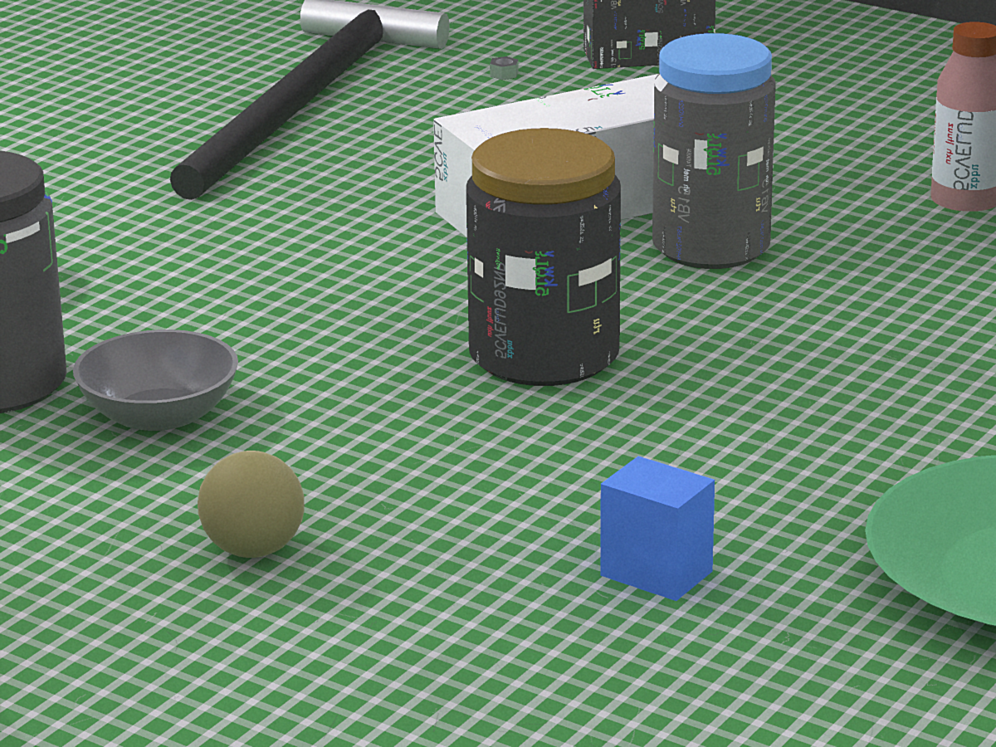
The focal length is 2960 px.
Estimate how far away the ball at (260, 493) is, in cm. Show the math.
Real span ≈ 5.4 cm
Edges: (213, 541), (288, 466)
Span in pixels = √((288 − 213)² + (541 − 466)²) = 106 px
Depth = focal length × real span / span in pixels = 2960 × 5.4 / 106 = 150.8 cm
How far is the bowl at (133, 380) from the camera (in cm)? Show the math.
Real span ≈ 9.0 cm
Edges: (76, 380), (231, 380)
Span in pixels = 231 − 76 = 155 px
Depth = focal length × real span / span in pixels = 2960 × 9.0 / 155 = 171.9 cm
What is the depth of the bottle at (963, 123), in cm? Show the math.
Real span ≈ 12.2 cm
Edges: (963, 23), (963, 210)
Span in pixels = 210 − 23 = 187 px
Depth = focal length × real span / span in pixels = 2960 × 12.2 / 187 = 193.1 cm
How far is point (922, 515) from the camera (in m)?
1.537
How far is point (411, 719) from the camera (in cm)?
139.7
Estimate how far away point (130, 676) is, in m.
1.433
